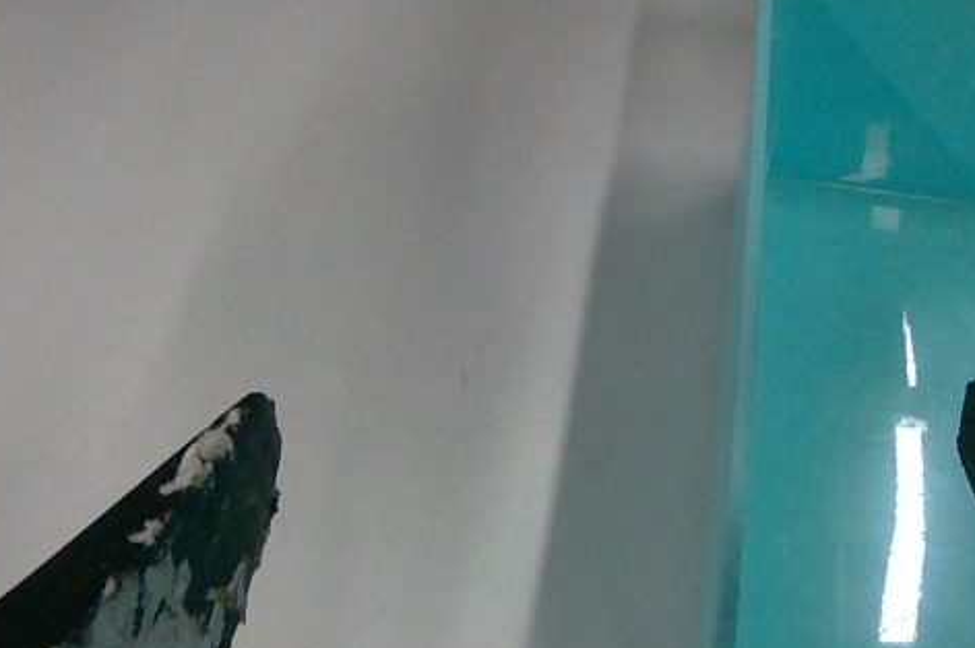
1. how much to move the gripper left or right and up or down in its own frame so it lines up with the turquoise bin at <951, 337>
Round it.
Right by 12 centimeters, down by 10 centimeters.
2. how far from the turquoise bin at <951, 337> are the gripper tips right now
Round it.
21 centimeters.
